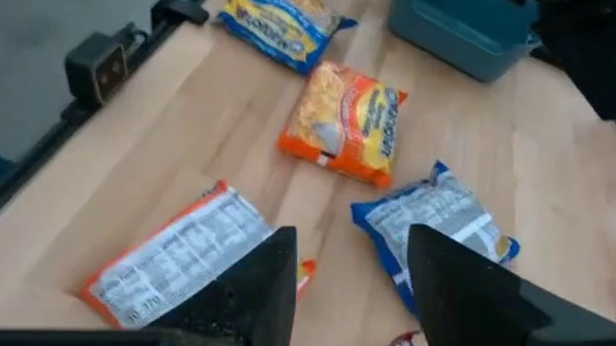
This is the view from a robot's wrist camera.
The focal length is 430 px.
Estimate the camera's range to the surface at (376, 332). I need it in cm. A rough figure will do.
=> 33 centimeters
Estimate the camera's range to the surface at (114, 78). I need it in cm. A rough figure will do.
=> 38 centimeters
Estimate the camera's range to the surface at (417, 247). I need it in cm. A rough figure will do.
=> 10 centimeters
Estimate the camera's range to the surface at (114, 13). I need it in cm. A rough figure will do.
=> 162 centimeters
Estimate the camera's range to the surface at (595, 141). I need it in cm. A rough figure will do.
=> 58 centimeters
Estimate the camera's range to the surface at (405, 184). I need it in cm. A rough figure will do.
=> 43 centimeters
